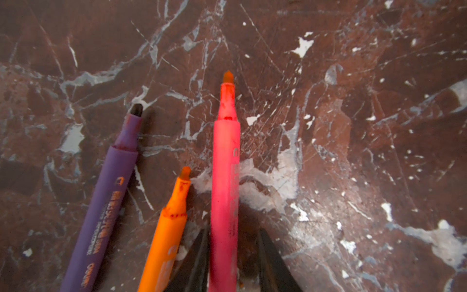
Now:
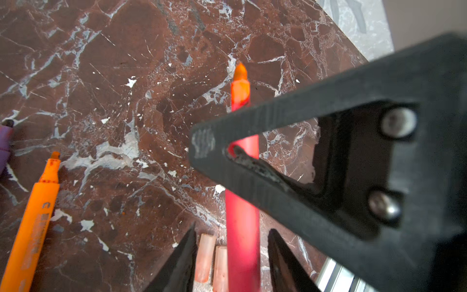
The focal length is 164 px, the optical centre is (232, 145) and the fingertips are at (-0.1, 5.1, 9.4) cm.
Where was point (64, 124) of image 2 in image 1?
[197, 118]
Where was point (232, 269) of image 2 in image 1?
out of view
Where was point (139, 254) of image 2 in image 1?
out of view
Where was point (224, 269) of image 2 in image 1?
out of view
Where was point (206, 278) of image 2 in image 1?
out of view
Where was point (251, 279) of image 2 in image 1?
out of view
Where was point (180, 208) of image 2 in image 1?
out of view
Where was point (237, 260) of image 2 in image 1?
out of view
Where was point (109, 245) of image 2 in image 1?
out of view
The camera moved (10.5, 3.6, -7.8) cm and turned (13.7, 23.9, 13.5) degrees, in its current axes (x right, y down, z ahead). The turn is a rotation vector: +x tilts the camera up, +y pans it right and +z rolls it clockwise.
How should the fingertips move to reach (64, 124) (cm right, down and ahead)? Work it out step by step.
In image 1: (197, 118)
Lens distortion: small
Corrected for the turn = (197, 118) rotated by (-13.7, -23.9, -13.5) degrees = (112, 176)
Shift in y = 176 - 124 = 52 px
Pixels from centre = 176 - 145 = 31 px
Depth = (focal length × move down - pixels from centre × move ahead) / shift = (164 × 3.6 - 31 × (-7.8)) / 52 = (590.4 - (-241.8)) / 52 = 832.2 / 52 = 16.0 cm
Right of the camera ≈ -16.5 cm
Down from the camera ≈ -1.9 cm
From the fingertips = (right, down, depth) - fingertips = (-16.5, -1.9, 16.0) - (-0.1, 5.1, 9.4) = (-16.4, -7.0, 6.6) cm
Would the fingertips close on that exact spot? no
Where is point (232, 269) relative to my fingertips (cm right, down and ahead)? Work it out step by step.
In image 1: out of view, so can't triangulate
Depth ≈ 7.9 cm
Right of the camera ≈ 0.0 cm
Down from the camera ≈ 5.6 cm
From the fingertips = (right, down, depth) - fingertips = (0.0, 5.6, 7.9) - (-0.1, 5.1, 9.4) = (0.1, 0.5, -1.5) cm
Would the fingertips close on that exact spot? yes
